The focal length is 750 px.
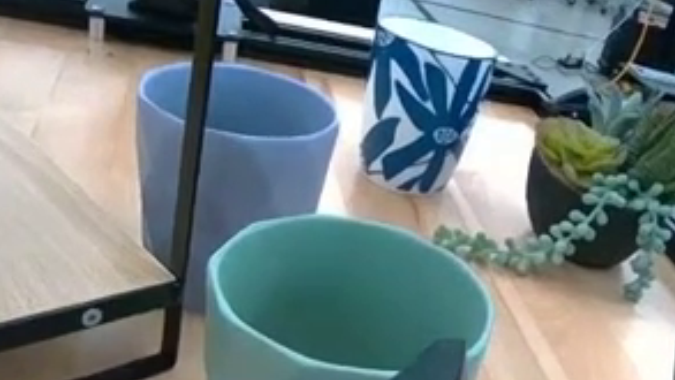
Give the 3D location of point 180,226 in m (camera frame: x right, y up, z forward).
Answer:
(-0.058, -0.015, 0.302)

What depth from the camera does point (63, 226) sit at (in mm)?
329

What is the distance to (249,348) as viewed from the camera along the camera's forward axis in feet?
0.657

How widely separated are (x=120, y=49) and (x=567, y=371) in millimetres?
473

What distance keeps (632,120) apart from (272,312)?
0.333m

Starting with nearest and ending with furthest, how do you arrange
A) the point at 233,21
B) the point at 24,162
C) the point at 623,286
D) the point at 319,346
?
the point at 319,346 < the point at 24,162 < the point at 623,286 < the point at 233,21

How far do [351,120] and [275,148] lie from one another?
0.322 m

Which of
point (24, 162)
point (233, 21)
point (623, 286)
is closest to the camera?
point (24, 162)

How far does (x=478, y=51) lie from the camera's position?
501 millimetres

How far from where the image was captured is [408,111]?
0.500 meters

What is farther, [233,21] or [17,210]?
[233,21]

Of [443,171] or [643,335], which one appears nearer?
[643,335]

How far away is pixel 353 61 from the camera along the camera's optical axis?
0.755 m

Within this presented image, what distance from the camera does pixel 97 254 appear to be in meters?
0.314

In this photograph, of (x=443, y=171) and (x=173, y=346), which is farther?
(x=443, y=171)

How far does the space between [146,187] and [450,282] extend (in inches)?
5.99

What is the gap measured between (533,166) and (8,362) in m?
0.324

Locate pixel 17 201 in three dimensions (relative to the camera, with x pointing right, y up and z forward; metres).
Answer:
(-0.128, -0.006, 0.338)

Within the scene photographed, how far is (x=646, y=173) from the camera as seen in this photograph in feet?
1.467

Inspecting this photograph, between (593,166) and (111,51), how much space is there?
41.0cm

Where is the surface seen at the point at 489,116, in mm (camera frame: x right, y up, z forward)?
(152, 73, 729)

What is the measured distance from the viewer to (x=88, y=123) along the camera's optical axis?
533 mm

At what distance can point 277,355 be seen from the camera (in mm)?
195
